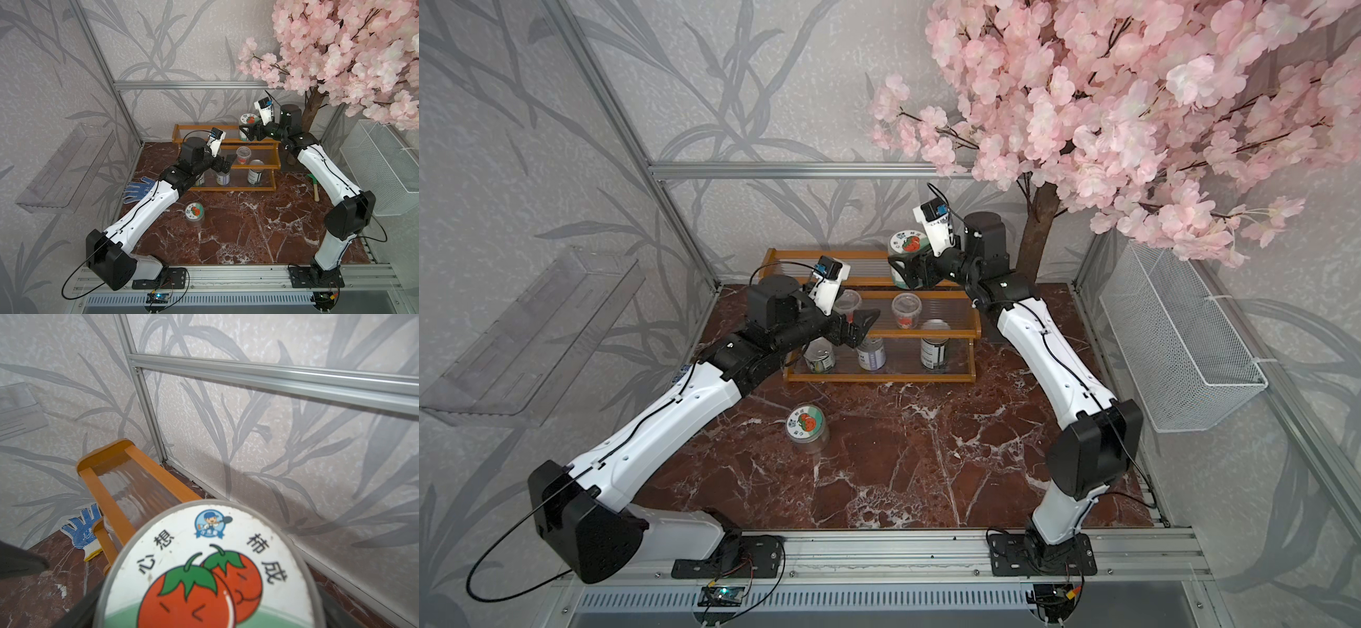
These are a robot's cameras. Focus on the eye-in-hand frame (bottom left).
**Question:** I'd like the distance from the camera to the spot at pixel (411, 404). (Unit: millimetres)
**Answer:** 198 mm.

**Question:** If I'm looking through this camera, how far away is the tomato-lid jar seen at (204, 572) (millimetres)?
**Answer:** 72 mm.

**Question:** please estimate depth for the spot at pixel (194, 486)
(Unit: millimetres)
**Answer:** 672 mm.

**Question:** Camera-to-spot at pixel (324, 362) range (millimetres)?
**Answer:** 264 mm.

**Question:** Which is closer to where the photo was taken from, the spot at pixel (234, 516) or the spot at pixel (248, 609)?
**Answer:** The spot at pixel (248, 609).

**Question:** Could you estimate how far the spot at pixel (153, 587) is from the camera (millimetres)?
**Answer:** 69 mm.

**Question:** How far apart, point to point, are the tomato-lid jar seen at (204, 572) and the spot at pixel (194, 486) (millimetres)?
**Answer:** 604 mm.

